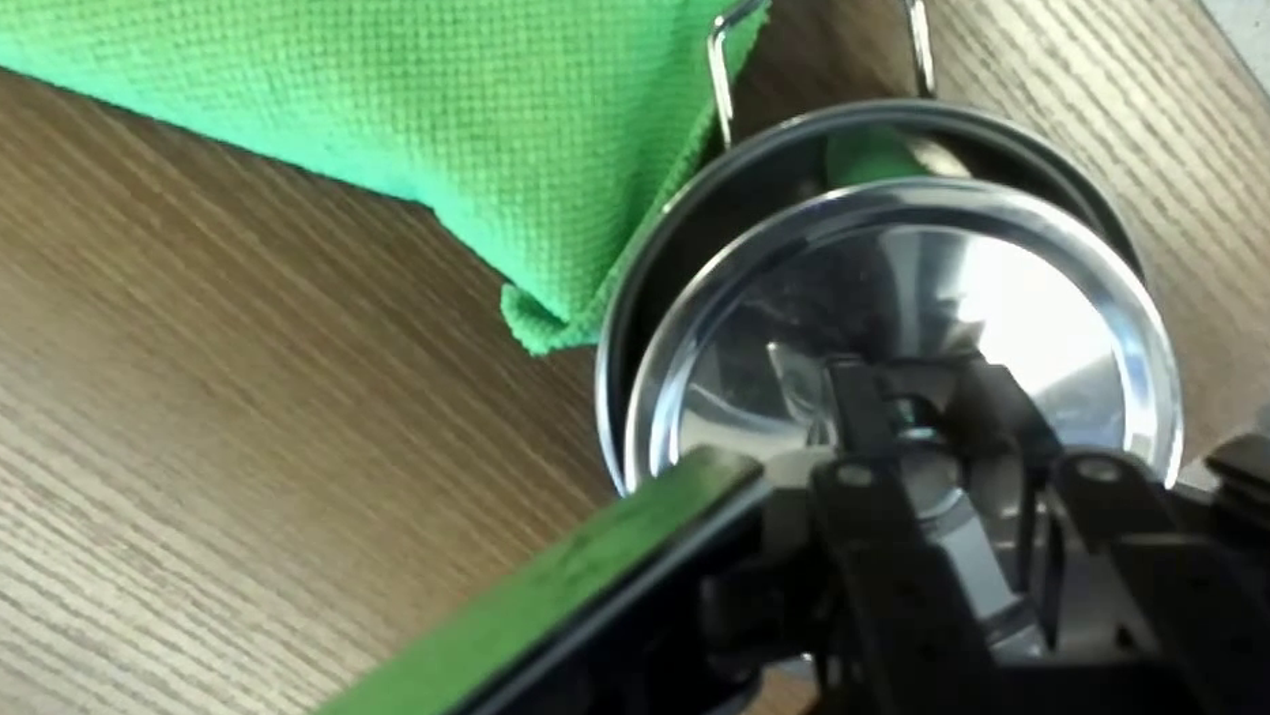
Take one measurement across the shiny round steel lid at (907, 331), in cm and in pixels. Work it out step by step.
True size ≈ 8.5 cm
Opposite edges: (654, 336), (1164, 327)
Size in the image = √((1164 − 654)² + (336 − 327)²) = 510 px
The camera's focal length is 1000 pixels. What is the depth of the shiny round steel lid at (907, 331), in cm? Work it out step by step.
Depth = focal length × true size ÷ size in the image = 1000 × 8.5 ÷ 510 = 16.7 cm
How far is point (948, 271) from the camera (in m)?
0.165
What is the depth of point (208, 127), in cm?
16.0
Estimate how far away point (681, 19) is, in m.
0.166
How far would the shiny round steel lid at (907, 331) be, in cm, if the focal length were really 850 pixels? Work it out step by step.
Depth = focal length × true size ÷ size in the image = 850 × 8.5 ÷ 510 = 14.2 cm
